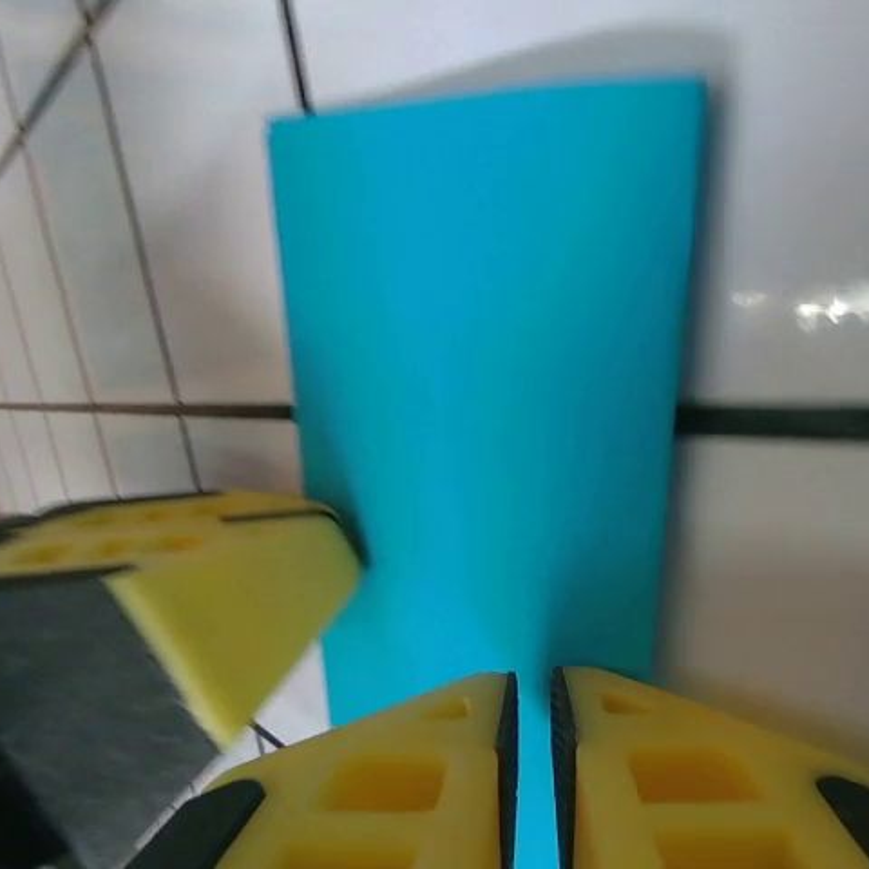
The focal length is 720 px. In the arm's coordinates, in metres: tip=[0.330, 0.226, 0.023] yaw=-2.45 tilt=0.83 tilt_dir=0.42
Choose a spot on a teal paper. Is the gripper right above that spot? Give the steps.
Teal paper: pixel (487, 248)
Spot straight below the gripper: (591, 672)
Offset right in the image ≈ -0.017 m
Offset up in the image ≈ 0.058 m
Image right, in the arm's axes = (cos(yaw), sin(yaw)) = (cos(-2.45), sin(-2.45)) = (-0.770, -0.638)
Image up, in the arm's axes = (-sin(yaw), cos(yaw)) = (0.638, -0.770)
Move = offset right * image right + offset up * image up = -0.017 * (-0.770, -0.638) + 0.058 * (0.638, -0.770) = (0.050, -0.034) m
Goal = tip + move = (0.330, 0.226) + (0.050, -0.034) = (0.380, 0.192) m
Distance to move = sqrt(0.050^2 + (-0.034)^2) = 0.060 m
Lined up (within 0.02 m)? 0.060 >= 0.02, so no
